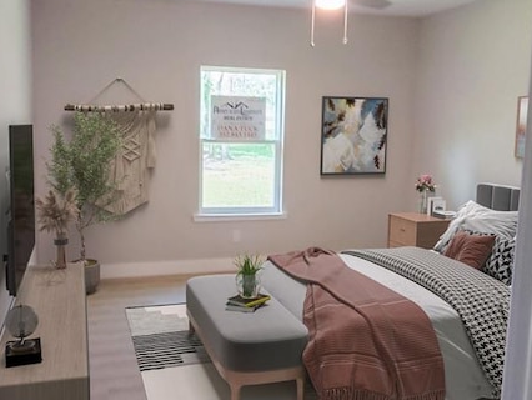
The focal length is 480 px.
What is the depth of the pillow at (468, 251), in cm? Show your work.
Opposite edges: (451, 238), (491, 255)
Real span ≈ 29.6 cm
Span in pixels = √((491 − 451)² + (255 − 238)²) = 43 px
Distance from the camera = focal length × real span / span in pixels = 480 × 29.6 / 43 = 330.4 cm
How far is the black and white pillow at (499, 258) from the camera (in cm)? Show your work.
Opposite edges: (503, 237), (498, 281)
Real span ≈ 28.9 cm
Span in pixels = √((503 − 498)² + (281 − 237)²) = 44 px
Distance from the camera = focal length × real span / span in pixels = 480 × 28.9 / 44 = 315.3 cm
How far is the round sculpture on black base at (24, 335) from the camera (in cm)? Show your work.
Opposite edges: (19, 303), (23, 366)
Real span ≈ 27.1 cm
Span in pixels = √((23 − 19)² + (366 − 303)²) = 63 px
Distance from the camera = focal length × real span / span in pixels = 480 × 27.1 / 63 = 206.5 cm
